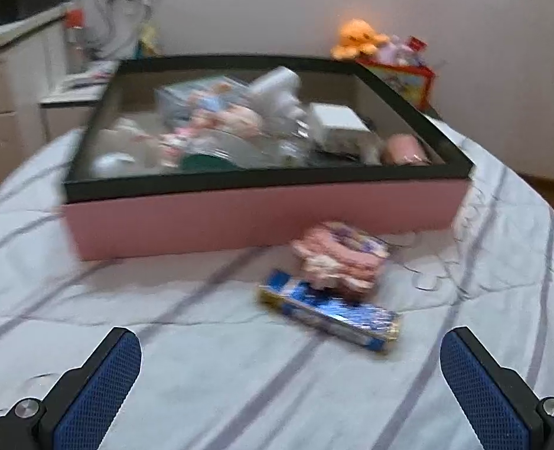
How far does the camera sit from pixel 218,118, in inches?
Somewhere near 10.7 in.
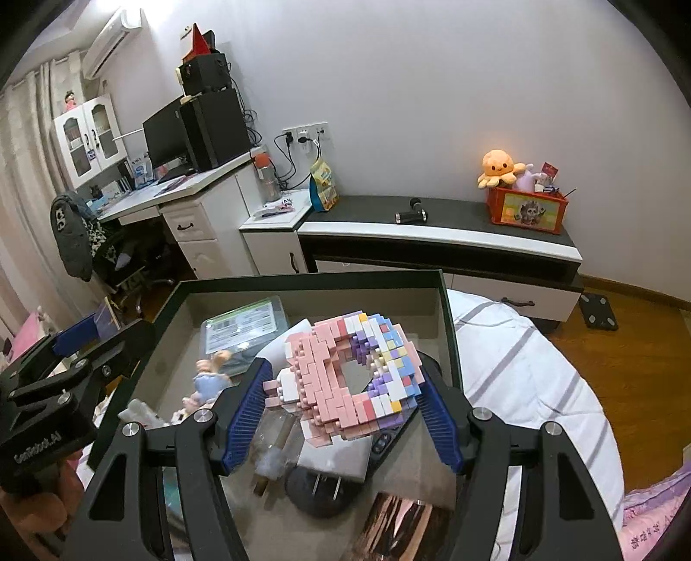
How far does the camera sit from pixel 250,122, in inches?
Somewhere near 44.1 in.
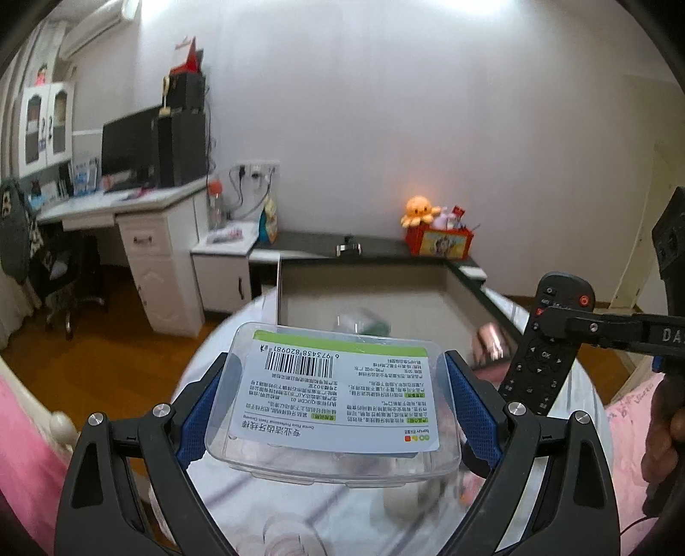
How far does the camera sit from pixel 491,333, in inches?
Somewhere near 11.0 in.
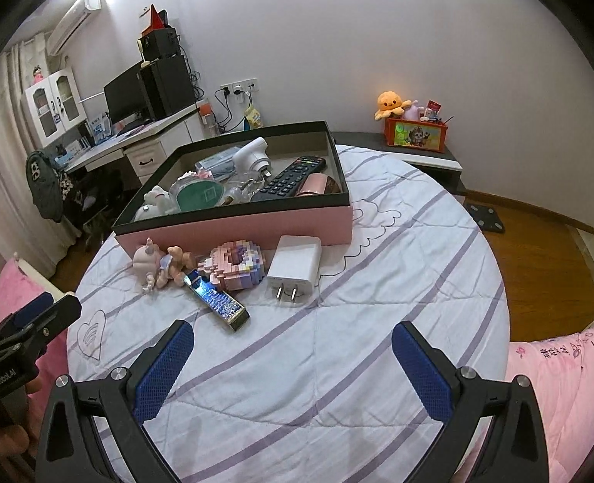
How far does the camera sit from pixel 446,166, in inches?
Somewhere near 36.9 in.
